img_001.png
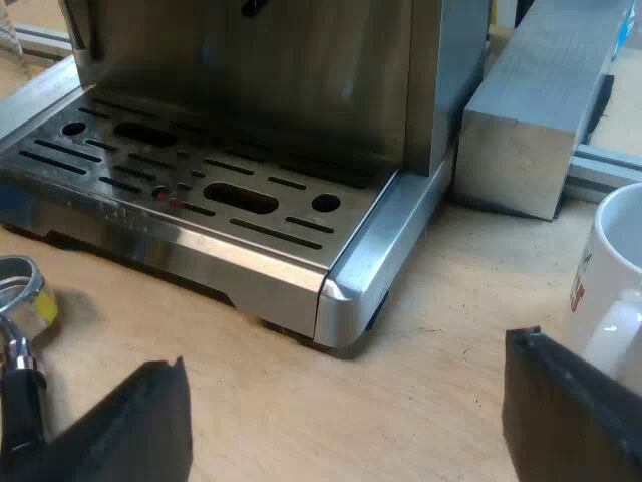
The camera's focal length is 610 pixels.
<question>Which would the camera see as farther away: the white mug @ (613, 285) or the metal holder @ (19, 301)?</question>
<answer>the metal holder</answer>
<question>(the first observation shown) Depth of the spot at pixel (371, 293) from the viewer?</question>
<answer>364mm</answer>
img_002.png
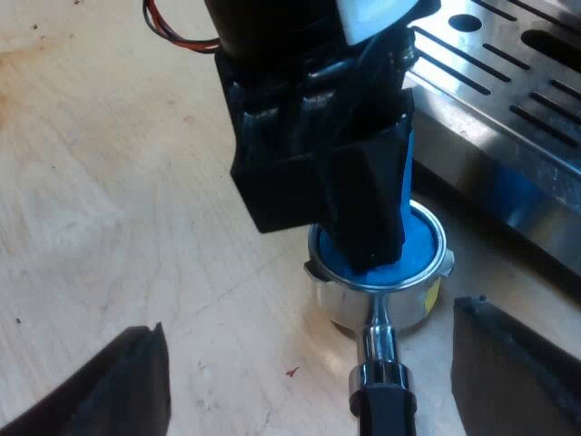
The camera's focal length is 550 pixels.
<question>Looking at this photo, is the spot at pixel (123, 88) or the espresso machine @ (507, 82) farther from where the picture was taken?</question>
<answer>the spot at pixel (123, 88)</answer>
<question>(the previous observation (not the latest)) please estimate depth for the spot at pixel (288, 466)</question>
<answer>334mm</answer>
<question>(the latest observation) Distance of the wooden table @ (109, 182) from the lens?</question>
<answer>324mm</answer>
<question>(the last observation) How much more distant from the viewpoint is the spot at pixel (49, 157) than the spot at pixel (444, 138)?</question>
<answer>71mm</answer>
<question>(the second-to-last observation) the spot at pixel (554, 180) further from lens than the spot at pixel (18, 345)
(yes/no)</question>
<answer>yes</answer>
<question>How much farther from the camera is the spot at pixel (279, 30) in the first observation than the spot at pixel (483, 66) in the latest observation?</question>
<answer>119mm</answer>
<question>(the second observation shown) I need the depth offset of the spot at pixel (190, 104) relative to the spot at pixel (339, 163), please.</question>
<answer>195mm</answer>
